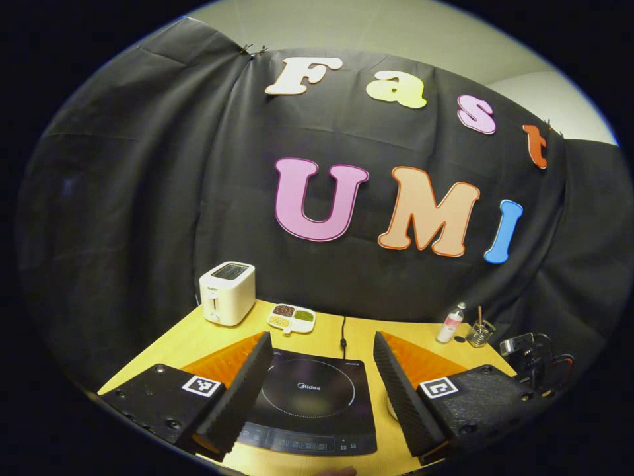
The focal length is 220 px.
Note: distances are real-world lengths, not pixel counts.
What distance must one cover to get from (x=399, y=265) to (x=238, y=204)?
0.620m

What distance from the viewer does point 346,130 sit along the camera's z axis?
0.625 m

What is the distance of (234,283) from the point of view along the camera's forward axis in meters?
0.553

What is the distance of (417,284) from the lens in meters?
0.700

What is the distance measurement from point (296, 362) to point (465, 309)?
75.6 cm

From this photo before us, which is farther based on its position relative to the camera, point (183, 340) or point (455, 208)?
point (455, 208)

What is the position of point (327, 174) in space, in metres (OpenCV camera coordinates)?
(0.032, -0.237, 0.662)

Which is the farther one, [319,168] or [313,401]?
[319,168]

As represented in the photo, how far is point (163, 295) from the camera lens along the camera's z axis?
627 mm

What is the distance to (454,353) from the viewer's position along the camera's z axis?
1.658ft

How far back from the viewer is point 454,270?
2.194ft

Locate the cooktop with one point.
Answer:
(312, 403)

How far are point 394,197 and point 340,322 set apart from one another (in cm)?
52.6

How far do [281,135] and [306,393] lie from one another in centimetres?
84.3

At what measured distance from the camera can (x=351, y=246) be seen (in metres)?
0.692

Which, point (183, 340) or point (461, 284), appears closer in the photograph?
point (183, 340)

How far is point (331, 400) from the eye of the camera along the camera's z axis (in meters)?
0.295

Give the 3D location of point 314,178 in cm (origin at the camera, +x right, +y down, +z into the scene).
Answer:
(-0.9, -22.1, 67.0)
